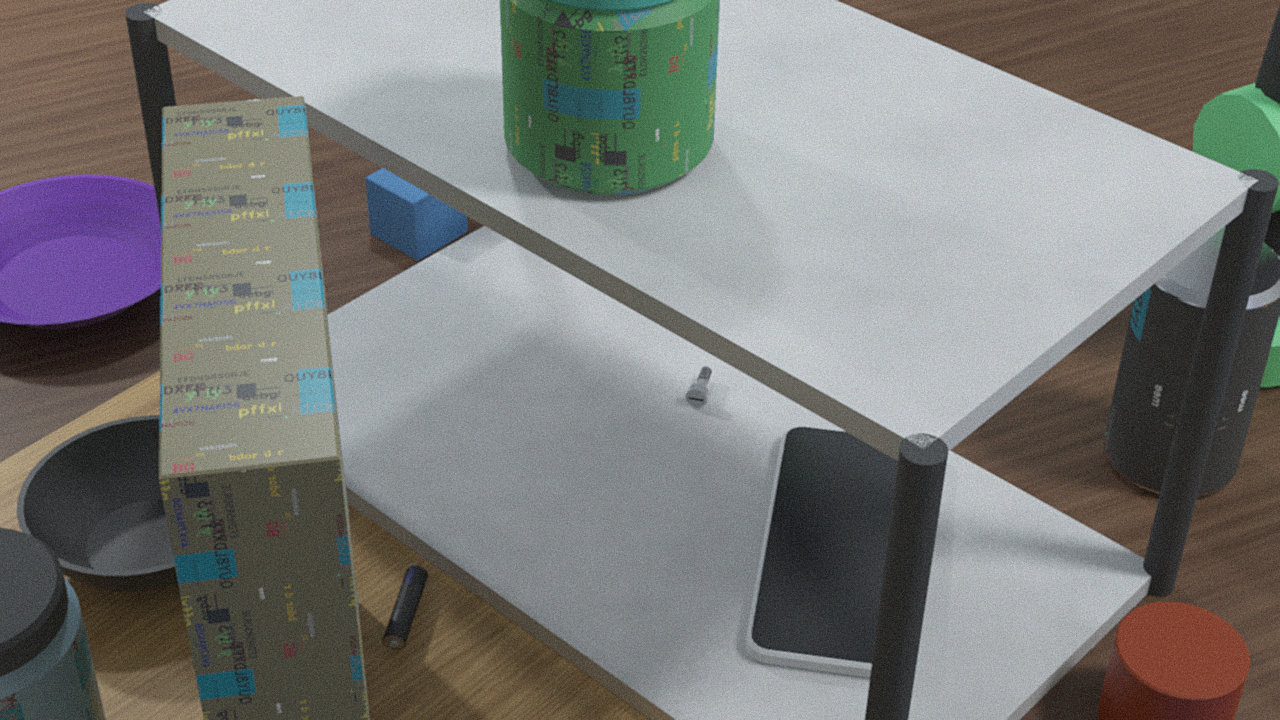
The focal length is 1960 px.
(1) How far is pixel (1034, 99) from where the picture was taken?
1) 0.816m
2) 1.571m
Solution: 1
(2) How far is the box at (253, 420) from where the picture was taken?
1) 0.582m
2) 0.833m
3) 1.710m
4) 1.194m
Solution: 1
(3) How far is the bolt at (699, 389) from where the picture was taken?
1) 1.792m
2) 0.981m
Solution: 2
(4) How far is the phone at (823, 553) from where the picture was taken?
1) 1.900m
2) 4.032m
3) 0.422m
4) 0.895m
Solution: 4
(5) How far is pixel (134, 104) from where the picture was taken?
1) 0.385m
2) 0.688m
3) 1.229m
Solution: 3
